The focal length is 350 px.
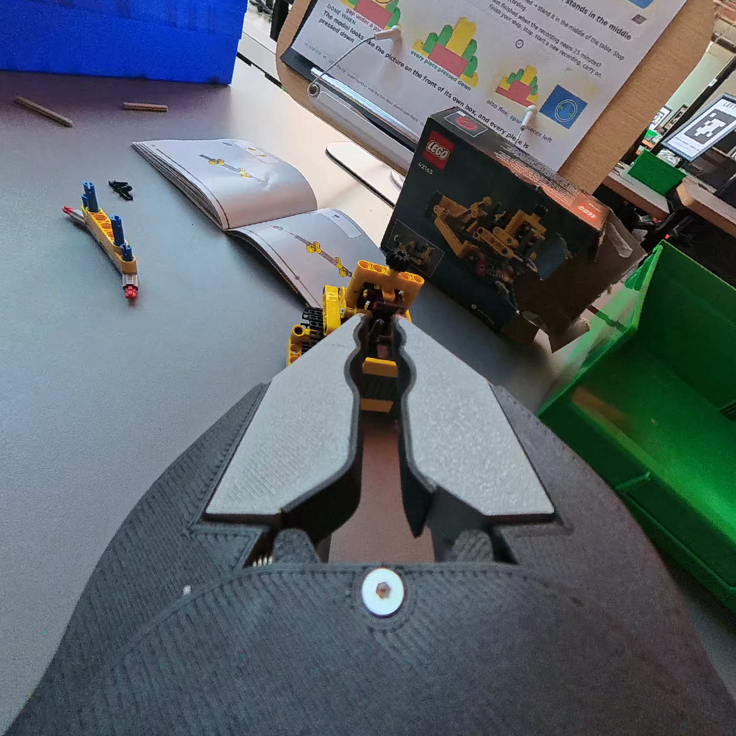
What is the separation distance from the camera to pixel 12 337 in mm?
169

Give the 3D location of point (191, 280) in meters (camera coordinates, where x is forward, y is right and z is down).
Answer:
(0.228, -0.113, -0.058)

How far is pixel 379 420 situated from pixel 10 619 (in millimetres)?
160

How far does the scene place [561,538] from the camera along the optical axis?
0.061 m

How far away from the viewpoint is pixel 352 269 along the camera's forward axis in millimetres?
279

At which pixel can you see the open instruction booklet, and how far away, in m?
[244, 179], 0.288 m

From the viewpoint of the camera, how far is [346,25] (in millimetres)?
317

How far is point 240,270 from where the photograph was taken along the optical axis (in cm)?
24.8

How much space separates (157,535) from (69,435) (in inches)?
4.99

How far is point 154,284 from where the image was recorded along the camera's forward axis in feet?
0.706

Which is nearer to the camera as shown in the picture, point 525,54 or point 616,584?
point 616,584

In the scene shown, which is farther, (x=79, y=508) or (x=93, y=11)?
(x=93, y=11)

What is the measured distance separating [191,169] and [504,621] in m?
0.336

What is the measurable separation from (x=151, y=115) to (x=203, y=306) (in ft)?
0.834

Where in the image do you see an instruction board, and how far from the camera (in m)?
[483, 26], 0.287 m

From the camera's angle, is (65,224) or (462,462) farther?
(65,224)

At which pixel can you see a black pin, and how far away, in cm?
[120,189], 24.8 cm

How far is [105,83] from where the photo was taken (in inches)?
13.09

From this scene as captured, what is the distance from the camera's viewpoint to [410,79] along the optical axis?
0.312m

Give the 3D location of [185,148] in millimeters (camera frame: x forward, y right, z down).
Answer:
(297, -156, -190)

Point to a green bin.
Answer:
(685,431)
